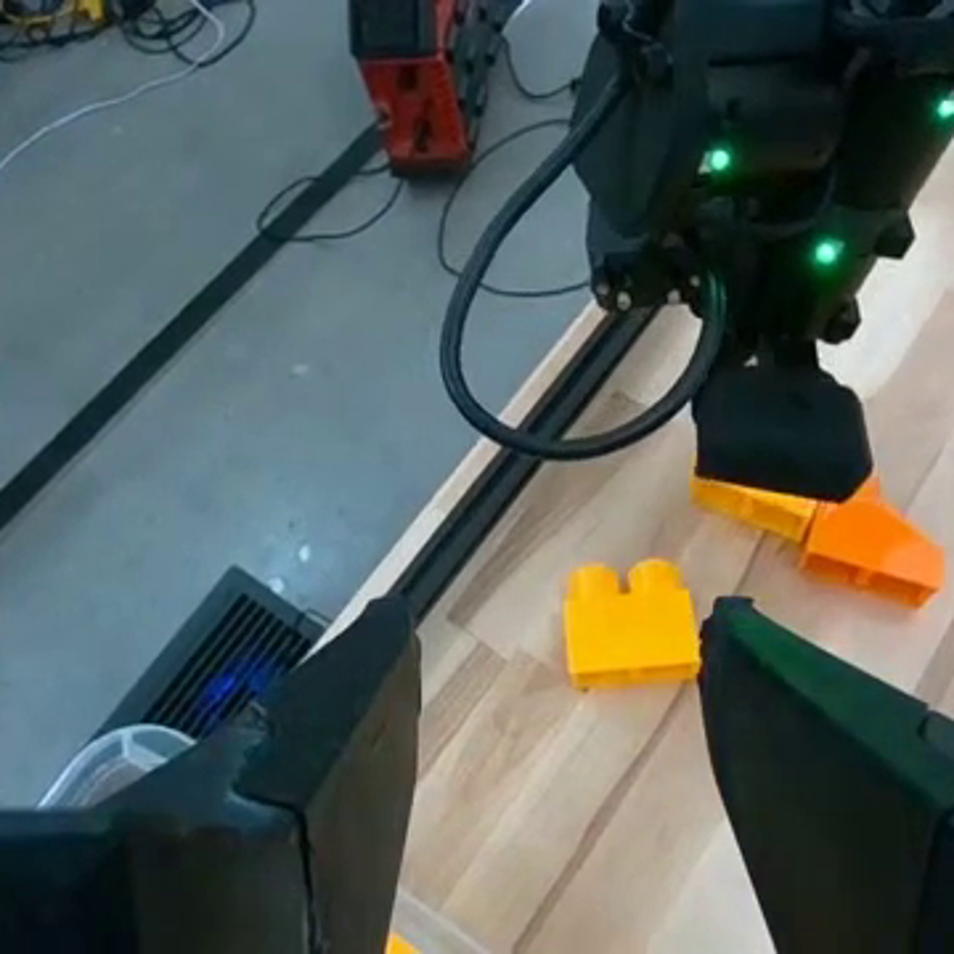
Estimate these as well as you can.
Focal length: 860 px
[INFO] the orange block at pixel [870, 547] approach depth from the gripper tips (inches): 11.5
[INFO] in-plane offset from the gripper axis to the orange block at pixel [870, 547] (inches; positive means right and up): (7.1, -4.7)
